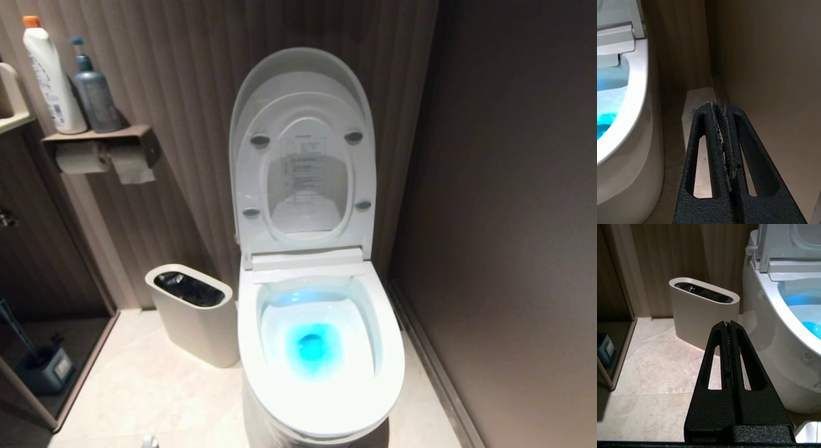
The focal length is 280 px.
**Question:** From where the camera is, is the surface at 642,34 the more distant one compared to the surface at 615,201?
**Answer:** yes

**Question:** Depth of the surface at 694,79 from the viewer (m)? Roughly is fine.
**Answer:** 1.23 metres

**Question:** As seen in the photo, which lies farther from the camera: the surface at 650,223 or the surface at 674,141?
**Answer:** the surface at 674,141

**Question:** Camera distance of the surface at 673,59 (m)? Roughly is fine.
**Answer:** 1.14 metres

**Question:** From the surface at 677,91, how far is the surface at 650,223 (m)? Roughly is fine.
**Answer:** 0.63 metres

